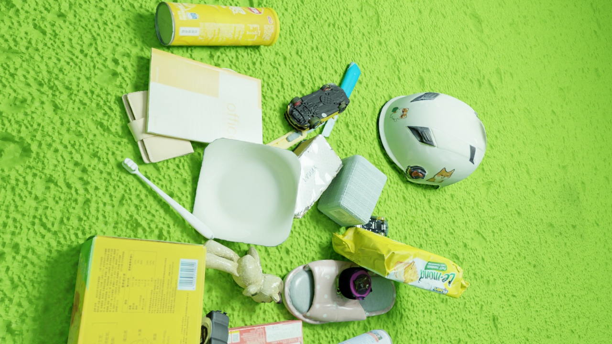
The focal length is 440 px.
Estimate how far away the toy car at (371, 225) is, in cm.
90.5
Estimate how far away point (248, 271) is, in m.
0.671
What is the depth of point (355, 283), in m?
0.758
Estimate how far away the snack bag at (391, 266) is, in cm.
83.7
